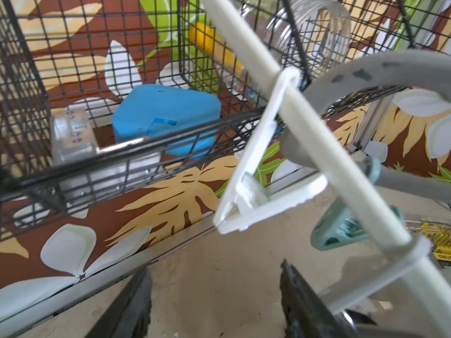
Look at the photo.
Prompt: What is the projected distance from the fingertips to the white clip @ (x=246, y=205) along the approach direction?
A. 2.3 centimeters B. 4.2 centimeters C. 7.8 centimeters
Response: A.

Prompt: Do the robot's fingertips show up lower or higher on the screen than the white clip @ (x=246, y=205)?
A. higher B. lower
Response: B.

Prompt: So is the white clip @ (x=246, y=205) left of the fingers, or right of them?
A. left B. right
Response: B.

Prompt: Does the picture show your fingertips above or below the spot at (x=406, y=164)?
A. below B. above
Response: A.

